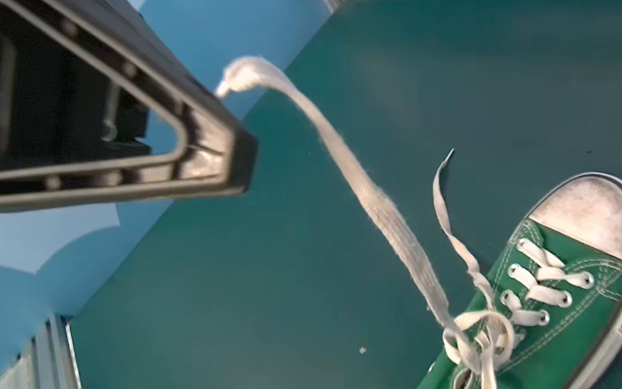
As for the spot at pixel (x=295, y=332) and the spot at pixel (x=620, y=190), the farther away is the spot at pixel (x=295, y=332).
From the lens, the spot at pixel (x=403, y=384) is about 29 cm away.
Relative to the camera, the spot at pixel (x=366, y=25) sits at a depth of 67 cm.
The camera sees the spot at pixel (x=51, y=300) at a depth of 72 cm.
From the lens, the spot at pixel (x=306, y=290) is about 41 cm away.
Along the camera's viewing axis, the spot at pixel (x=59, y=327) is 70 cm out.
